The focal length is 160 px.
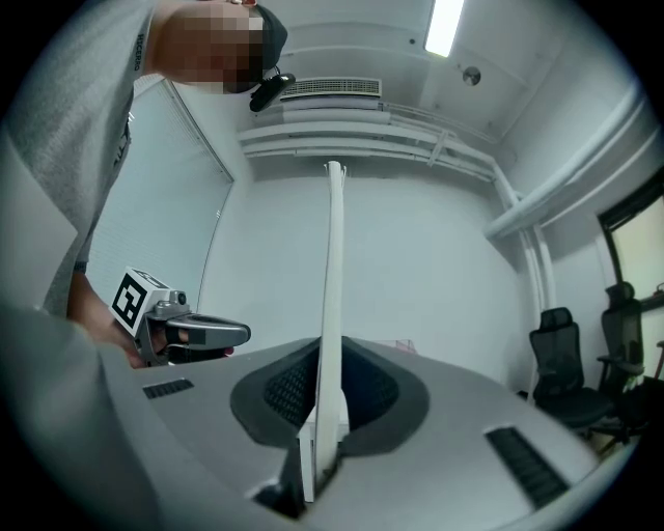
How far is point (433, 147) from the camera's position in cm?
112.0

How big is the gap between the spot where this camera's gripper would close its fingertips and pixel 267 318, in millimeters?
1212

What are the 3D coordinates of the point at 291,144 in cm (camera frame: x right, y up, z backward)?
(-38.0, 107.8, -121.4)

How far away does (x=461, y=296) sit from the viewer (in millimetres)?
1124

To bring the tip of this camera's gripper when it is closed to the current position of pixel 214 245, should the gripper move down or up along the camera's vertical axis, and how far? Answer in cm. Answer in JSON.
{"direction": "up", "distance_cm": 18.7}

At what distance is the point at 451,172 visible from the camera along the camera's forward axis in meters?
1.43

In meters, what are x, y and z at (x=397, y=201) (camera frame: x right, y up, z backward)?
(0.622, 0.573, -1.369)

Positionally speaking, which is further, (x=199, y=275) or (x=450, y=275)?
(x=450, y=275)

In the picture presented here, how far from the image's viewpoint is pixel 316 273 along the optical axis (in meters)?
1.23

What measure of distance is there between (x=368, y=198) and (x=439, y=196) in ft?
2.51

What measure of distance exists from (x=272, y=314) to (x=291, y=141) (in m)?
1.51

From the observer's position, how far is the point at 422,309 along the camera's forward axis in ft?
3.68

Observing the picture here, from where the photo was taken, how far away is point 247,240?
1.33m

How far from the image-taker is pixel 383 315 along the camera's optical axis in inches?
44.30

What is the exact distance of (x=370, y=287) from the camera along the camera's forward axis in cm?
118.1

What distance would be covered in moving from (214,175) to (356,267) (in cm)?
137.0

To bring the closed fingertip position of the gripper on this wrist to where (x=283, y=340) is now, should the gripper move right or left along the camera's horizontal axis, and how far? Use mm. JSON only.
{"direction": "left", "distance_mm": 363}

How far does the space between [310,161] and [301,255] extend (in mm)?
1123

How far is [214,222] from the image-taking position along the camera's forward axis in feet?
3.53

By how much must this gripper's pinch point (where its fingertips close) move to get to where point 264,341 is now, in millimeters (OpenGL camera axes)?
(-526, -569, -978)

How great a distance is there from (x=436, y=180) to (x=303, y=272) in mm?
1679

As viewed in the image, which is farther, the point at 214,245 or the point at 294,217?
the point at 294,217

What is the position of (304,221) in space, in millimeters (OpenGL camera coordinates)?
(-250, 364, -1363)

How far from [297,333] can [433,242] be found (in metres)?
1.38
